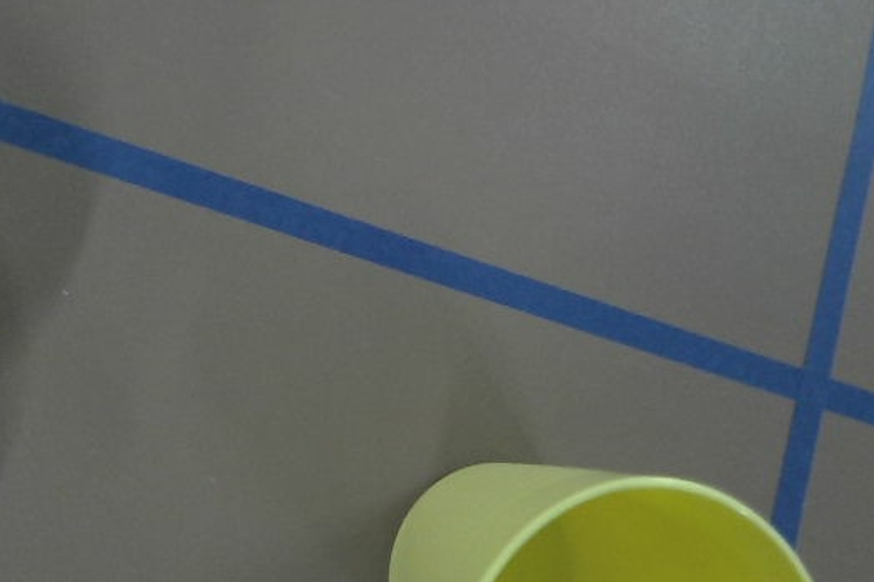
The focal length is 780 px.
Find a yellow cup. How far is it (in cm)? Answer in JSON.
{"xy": [509, 542], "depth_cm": 14.2}
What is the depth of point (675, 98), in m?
0.235
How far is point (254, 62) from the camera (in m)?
0.210
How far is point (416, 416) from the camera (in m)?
0.209
